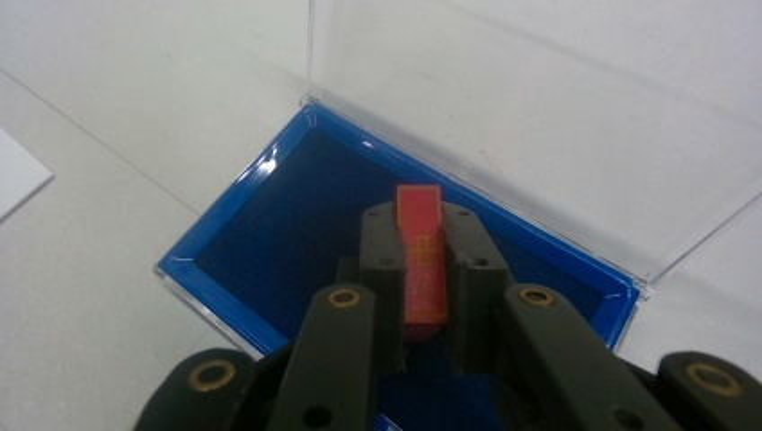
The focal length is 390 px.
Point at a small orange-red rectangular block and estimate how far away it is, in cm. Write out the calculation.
Position in the image: (419, 198)
Edge pixels: (417, 186), (426, 339)
Apparent size = √((426 − 417)² + (339 − 186)²) = 153 px
Real size ≈ 3.8 cm
Depth = focal length × real size ÷ apparent size = 390 × 3.8 ÷ 153 = 9.7 cm
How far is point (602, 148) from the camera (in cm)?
15.8
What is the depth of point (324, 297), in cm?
7.1
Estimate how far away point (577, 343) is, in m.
0.06
